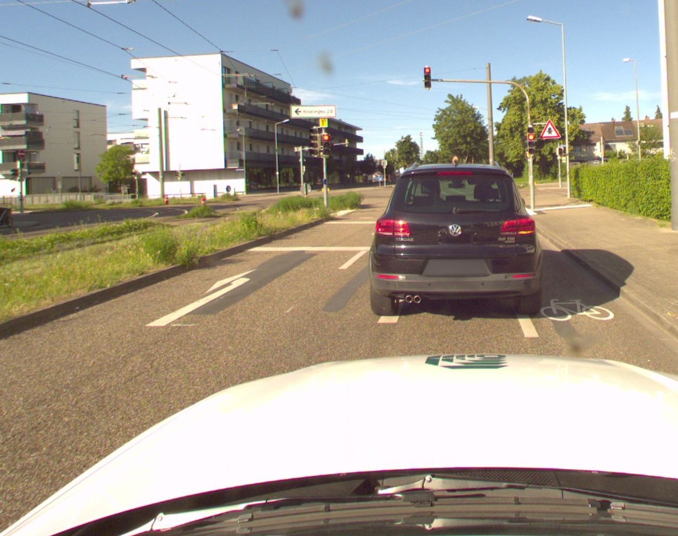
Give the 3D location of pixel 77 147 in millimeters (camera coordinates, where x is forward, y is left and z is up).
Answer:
(74927, 34135, 16716)

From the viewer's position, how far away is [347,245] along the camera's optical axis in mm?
11049

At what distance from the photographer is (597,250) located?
26.5 feet

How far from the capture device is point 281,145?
75.2 meters

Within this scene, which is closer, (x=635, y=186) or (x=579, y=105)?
(x=635, y=186)

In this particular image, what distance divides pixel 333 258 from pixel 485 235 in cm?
495

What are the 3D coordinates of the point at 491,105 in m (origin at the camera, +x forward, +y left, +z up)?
(47.24, -15.58, 16.28)

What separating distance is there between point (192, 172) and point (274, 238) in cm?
5438

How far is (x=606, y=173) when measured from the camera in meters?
15.4

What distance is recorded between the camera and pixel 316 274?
26.0ft

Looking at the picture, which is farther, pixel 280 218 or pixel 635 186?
pixel 280 218

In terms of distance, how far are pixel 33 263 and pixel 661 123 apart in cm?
7506

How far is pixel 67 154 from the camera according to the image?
2890 inches

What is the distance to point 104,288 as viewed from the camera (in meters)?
7.36

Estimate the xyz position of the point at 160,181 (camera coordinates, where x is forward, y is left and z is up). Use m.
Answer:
(62.09, 19.59, 10.25)

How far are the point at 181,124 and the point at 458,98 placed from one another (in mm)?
35068

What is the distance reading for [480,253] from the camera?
4624 mm

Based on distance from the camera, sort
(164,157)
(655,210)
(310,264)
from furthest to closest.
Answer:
(164,157)
(655,210)
(310,264)

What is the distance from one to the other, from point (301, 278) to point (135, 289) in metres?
2.15

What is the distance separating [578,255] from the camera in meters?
7.80

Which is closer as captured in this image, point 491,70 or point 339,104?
point 339,104

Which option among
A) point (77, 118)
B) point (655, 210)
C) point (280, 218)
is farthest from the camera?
point (77, 118)

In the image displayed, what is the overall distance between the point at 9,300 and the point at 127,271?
4.73 feet
